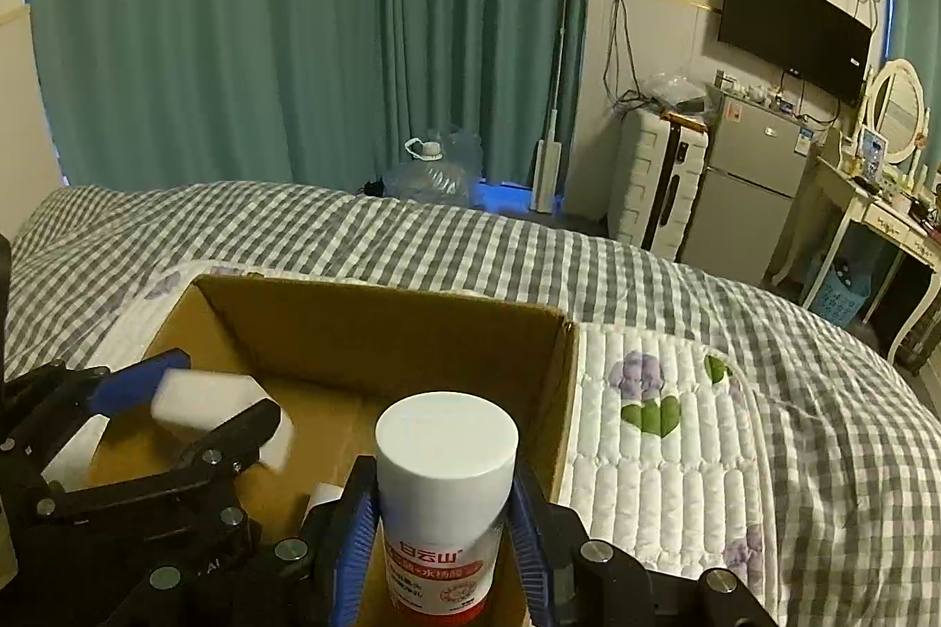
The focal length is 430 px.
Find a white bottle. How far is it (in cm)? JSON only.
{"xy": [445, 448], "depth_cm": 9.9}
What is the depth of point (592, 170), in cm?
180.8
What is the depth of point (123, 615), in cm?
4.8
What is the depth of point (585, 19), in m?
1.327
